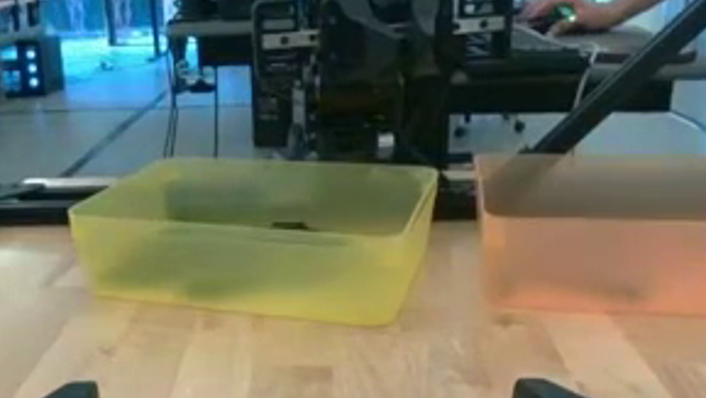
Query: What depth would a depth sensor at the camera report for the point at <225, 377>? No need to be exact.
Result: Approx. 47 cm.
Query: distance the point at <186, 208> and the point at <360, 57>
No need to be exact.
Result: Approx. 27 cm.
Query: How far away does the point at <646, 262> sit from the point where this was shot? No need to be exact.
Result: Approx. 56 cm.
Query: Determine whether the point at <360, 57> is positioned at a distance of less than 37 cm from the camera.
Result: No.
